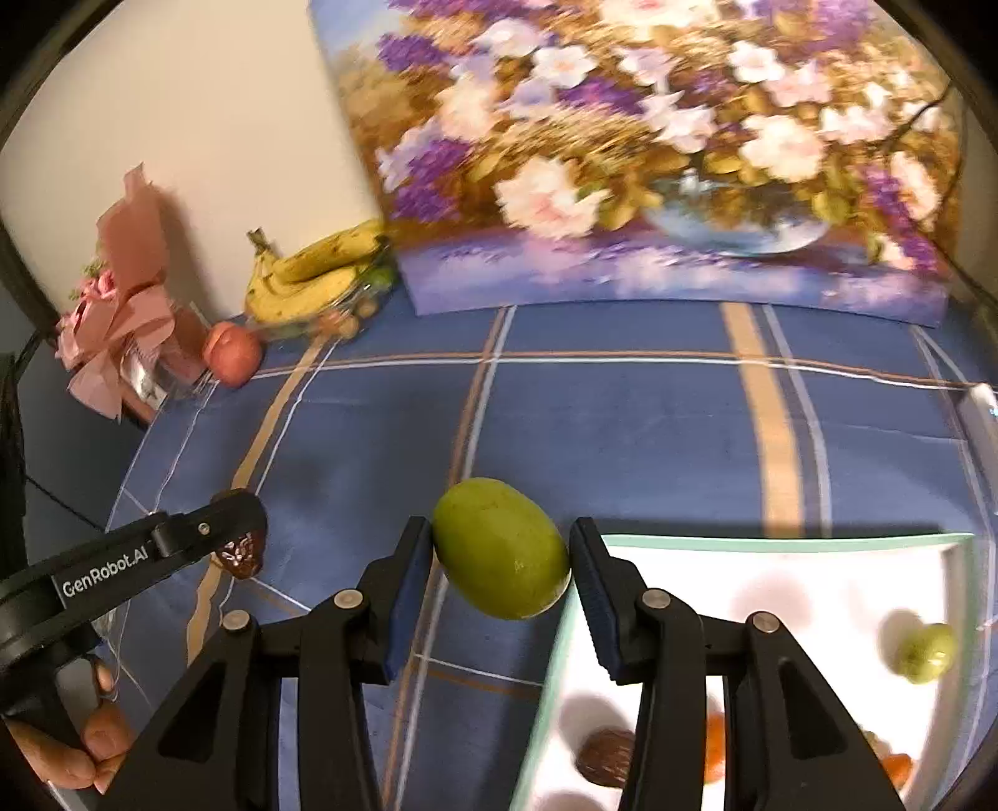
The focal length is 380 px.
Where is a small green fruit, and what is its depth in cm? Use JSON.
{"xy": [500, 550], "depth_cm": 10.0}
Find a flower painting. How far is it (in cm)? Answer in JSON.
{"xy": [546, 150], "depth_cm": 22.9}
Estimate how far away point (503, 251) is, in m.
0.301
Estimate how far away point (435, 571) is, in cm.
22.1
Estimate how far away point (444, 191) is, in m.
0.271
